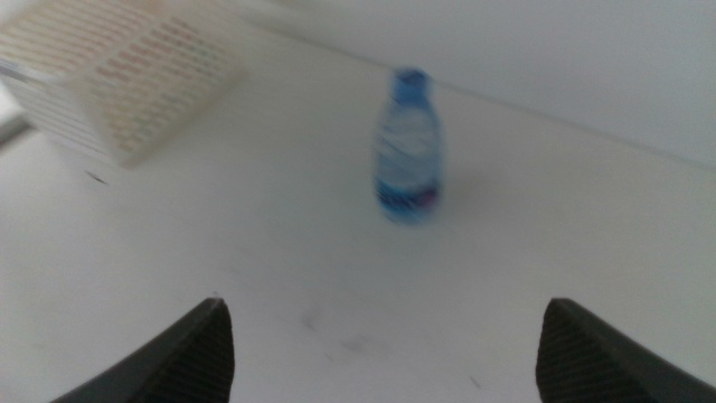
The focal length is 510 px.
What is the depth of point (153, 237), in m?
0.526
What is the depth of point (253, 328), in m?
0.453
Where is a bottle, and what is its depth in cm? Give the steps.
Position in the image: (408, 151)
Opposite edges: (375, 145), (442, 145)
Apparent span = 442 - 375 = 67 px
Actual span ≈ 6.2 cm
Depth = focal length · actual span / apparent span = 510 · 6.2 / 67 = 47.2 cm
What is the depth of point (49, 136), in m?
0.628
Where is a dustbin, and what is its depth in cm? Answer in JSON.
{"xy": [123, 77], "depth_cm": 56.3}
